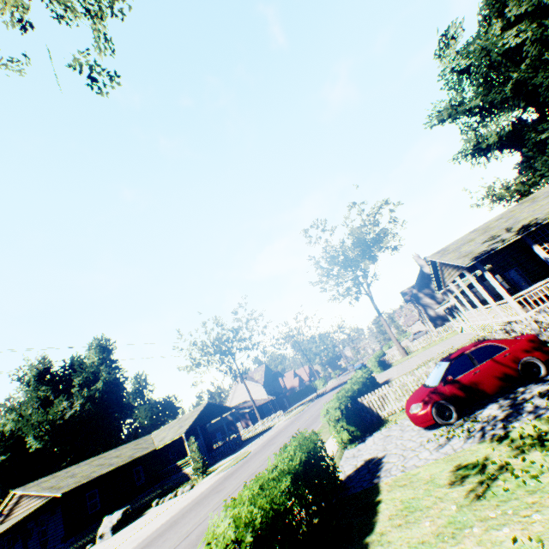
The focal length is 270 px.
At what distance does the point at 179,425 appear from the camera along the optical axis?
1329 inches

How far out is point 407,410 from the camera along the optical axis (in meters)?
9.74

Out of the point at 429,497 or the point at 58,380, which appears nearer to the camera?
the point at 429,497

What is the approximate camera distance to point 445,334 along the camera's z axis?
119 feet

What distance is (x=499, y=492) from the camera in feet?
16.1

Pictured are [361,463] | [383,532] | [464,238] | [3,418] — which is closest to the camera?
[383,532]

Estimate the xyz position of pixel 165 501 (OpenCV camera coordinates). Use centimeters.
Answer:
(-927, 1937, 2344)

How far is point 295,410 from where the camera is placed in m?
44.5

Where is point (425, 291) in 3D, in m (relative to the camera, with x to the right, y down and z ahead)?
(24.03, 2.67, 43.81)

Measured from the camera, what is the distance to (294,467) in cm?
656

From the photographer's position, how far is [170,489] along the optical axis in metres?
30.4

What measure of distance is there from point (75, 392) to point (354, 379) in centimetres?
4490

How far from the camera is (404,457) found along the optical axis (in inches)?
322

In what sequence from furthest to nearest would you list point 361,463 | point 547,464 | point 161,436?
point 161,436
point 361,463
point 547,464

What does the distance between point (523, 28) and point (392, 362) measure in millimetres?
42248

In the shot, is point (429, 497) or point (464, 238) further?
point (464, 238)

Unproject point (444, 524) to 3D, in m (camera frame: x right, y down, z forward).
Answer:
(3.01, 4.42, 4.85)

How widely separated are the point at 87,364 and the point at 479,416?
5493 cm

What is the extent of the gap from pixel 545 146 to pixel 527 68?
49.2ft

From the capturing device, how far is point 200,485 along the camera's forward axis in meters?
22.4

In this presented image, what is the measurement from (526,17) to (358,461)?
2012 inches

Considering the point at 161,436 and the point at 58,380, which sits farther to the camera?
the point at 58,380

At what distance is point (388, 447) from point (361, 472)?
149 centimetres
